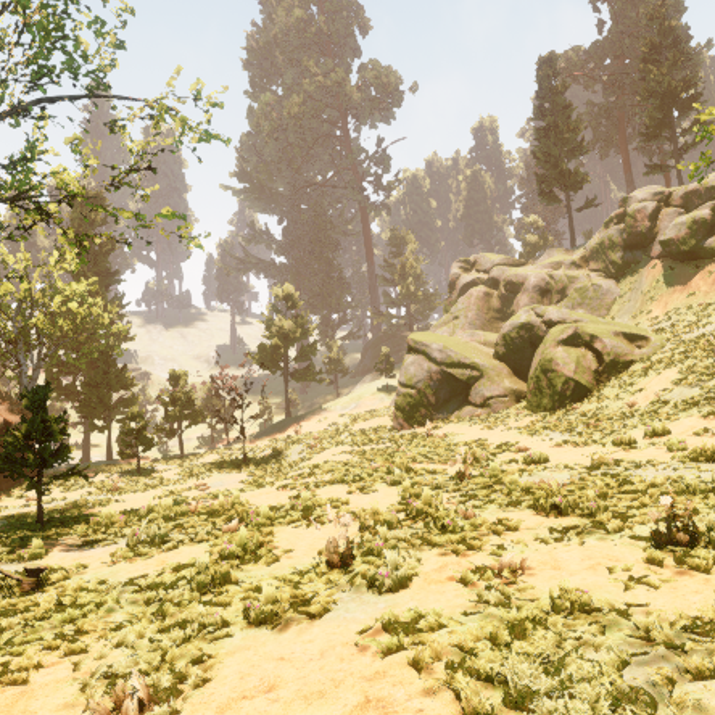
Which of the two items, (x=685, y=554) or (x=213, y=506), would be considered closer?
(x=685, y=554)

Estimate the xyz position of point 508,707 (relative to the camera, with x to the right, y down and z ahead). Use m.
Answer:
(1.11, 2.55, 3.71)

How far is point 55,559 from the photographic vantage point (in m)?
9.46

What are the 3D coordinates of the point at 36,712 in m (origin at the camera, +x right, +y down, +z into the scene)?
(-2.70, 3.01, 4.62)

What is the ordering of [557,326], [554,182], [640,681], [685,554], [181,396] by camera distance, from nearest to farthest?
[640,681] → [685,554] → [557,326] → [181,396] → [554,182]

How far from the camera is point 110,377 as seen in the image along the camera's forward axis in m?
37.8

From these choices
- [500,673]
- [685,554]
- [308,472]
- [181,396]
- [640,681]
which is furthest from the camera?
[181,396]

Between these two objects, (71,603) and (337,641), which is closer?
(337,641)

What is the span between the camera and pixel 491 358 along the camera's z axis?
2623 centimetres

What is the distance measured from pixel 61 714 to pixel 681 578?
6.07 m

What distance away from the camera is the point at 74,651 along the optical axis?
18.5ft

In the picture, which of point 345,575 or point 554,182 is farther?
point 554,182

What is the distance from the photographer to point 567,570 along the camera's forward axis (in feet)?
19.8

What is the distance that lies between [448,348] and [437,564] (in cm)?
1985

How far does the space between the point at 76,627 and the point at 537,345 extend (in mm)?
22632

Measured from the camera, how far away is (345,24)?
70.8m

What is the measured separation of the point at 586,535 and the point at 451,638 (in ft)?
10.6

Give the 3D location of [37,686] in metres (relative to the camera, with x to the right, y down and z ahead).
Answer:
(-2.93, 3.05, 5.05)

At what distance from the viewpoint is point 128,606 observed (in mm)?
6793

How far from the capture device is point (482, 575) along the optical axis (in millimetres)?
6175

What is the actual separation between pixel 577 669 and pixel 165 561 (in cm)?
669

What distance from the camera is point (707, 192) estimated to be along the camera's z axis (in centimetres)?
2619

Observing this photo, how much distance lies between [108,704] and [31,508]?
1991 cm
